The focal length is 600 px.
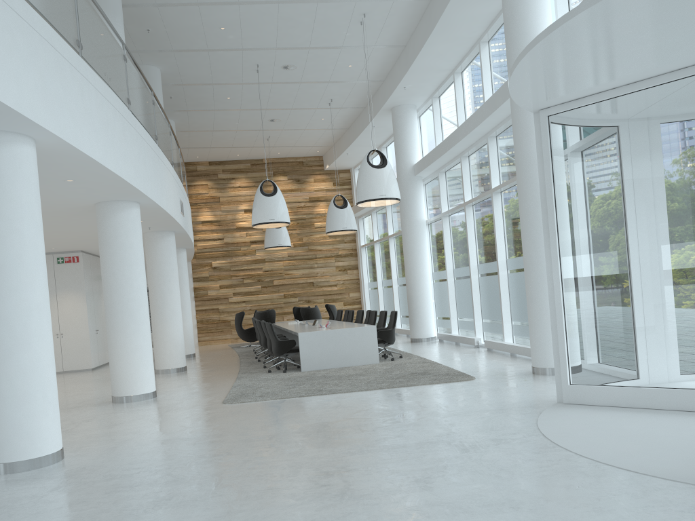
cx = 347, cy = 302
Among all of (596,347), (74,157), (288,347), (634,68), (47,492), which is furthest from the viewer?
(288,347)

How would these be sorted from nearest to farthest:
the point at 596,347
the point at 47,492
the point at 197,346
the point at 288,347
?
the point at 47,492 → the point at 596,347 → the point at 288,347 → the point at 197,346

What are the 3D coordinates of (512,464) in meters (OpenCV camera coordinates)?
(1.21, 1.19, 4.43)

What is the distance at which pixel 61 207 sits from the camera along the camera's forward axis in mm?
9432

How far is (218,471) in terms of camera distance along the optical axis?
4.90 m

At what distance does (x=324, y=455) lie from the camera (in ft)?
16.8

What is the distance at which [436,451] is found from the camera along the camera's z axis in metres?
4.95

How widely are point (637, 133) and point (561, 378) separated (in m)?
2.56

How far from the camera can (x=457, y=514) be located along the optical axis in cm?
354

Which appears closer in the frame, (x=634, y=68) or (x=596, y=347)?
(x=634, y=68)

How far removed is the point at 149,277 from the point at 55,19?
24.7 feet

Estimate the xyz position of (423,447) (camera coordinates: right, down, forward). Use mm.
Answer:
(649, 1234, 5114)

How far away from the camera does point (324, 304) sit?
22.6 m

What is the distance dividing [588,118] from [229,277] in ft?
57.2

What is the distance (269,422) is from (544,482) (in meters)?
3.55

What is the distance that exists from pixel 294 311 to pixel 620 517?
17979 mm

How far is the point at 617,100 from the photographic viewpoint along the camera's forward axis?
5851 millimetres

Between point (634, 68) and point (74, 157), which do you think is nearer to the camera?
point (634, 68)

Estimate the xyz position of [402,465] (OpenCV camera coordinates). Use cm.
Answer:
(43, 126, 463)

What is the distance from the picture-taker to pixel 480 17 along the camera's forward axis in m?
10.9

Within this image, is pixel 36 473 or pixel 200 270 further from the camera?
pixel 200 270

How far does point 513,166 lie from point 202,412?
7127 millimetres

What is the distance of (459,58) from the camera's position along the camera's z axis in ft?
41.7
